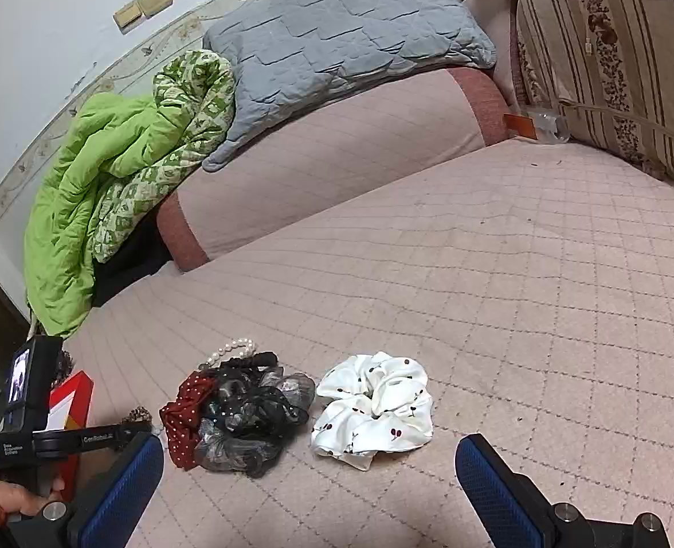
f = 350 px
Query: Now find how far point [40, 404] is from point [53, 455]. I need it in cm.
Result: 4.2
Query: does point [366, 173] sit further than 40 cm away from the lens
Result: Yep.
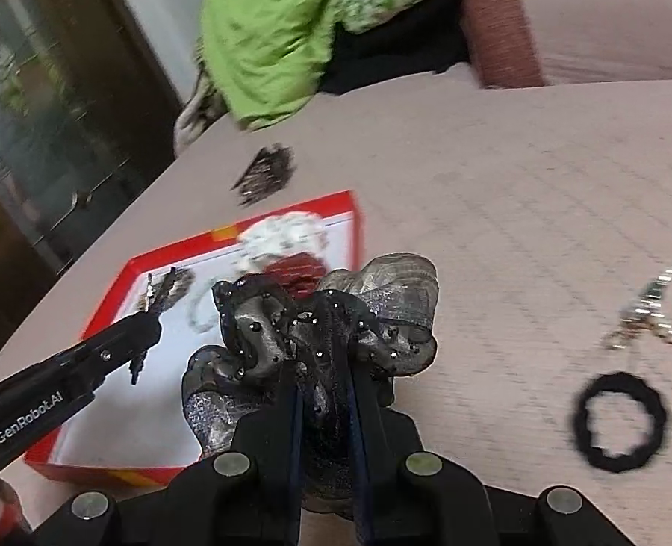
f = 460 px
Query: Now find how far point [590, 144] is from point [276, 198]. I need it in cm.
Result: 34.9
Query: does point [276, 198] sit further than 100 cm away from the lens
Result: Nope.
